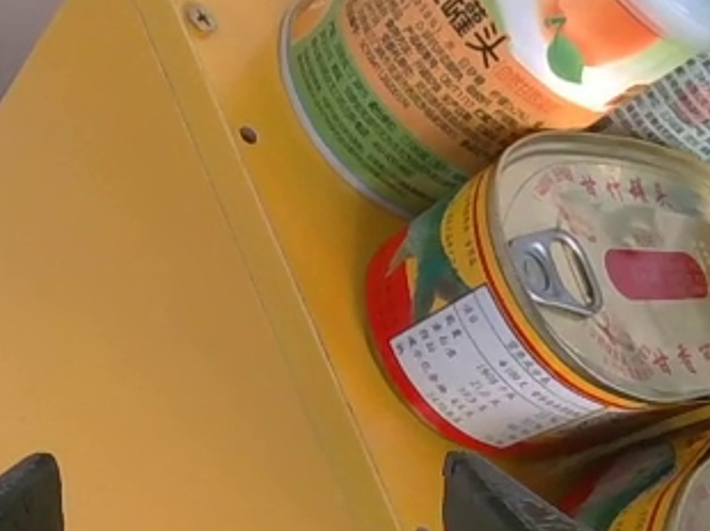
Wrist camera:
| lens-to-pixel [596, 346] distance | 7.8 inches. |
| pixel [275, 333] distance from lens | 8.2 inches. |
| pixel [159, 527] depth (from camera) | 9.8 inches. |
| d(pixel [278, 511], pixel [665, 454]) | 3.6 inches. |
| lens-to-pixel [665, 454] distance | 8.4 inches. |
